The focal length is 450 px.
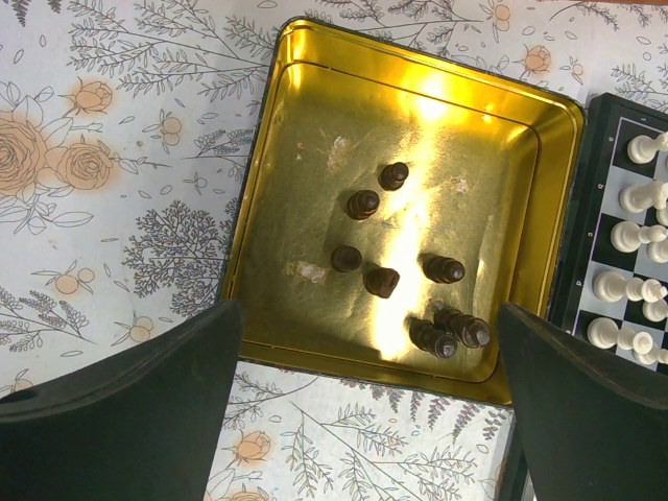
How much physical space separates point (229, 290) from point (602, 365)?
7.44 inches

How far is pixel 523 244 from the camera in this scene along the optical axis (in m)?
0.268

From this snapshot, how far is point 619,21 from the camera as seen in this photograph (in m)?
0.290

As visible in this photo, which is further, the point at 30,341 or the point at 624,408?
the point at 30,341

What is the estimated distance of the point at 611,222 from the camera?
0.267 metres

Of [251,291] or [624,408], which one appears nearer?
[624,408]

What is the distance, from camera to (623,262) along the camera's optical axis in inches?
10.53

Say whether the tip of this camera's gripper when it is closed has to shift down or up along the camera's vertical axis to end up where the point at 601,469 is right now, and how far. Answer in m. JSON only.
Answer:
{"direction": "down", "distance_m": 0.020}

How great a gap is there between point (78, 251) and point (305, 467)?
7.06 inches

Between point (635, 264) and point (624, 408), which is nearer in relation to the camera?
point (624, 408)

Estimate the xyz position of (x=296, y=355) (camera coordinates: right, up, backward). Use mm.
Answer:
(-20, -59, -253)

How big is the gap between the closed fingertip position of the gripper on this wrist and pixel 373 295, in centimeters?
12.1

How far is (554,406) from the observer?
9.7cm

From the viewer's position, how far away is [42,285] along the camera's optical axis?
261 mm

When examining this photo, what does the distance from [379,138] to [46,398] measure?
0.750 feet

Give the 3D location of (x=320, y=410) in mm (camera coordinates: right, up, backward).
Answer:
(-7, -96, -270)

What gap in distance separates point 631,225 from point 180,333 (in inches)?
10.62

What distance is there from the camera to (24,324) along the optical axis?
26.0 centimetres

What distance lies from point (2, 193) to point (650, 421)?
307 millimetres

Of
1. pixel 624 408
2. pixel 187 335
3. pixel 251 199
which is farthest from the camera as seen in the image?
pixel 251 199

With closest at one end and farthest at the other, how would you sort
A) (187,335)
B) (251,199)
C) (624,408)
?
(624,408) → (187,335) → (251,199)

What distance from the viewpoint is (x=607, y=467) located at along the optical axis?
7.5cm

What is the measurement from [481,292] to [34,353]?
258 millimetres

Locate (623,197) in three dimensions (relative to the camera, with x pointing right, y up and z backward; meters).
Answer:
(0.183, 0.033, -0.265)

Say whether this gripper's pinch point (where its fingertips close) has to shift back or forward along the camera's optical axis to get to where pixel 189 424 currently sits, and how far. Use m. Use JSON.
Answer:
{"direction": "back", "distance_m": 0.040}

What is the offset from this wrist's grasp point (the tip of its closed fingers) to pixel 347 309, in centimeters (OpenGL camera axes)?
(-0.4, -1.5, -11.9)

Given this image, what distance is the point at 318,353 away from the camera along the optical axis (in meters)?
0.267
